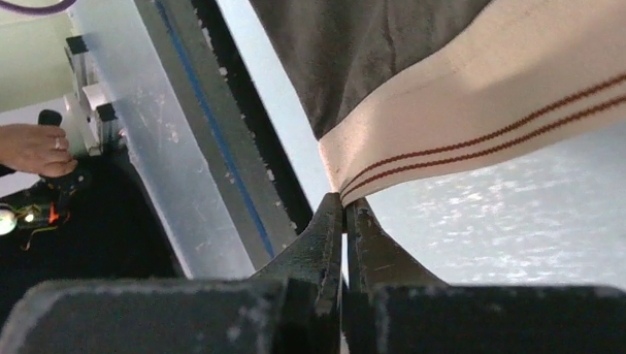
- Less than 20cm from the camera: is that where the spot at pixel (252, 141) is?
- Nope
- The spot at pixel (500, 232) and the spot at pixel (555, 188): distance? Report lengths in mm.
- 31mm
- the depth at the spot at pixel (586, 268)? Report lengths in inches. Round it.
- 5in
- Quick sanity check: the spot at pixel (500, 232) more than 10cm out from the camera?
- Yep
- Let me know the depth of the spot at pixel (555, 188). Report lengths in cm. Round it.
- 13cm
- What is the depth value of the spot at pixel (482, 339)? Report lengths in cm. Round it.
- 3cm
